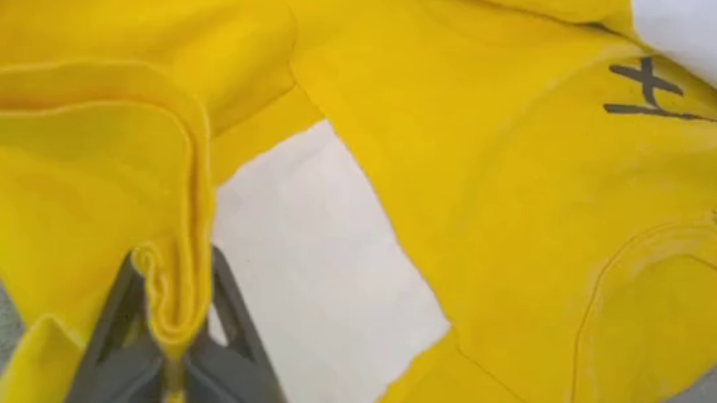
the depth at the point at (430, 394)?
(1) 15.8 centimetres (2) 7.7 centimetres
(1) 15.8 centimetres
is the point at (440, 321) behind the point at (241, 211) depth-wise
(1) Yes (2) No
(1) Yes
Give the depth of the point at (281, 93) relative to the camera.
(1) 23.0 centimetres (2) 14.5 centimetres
(2) 14.5 centimetres
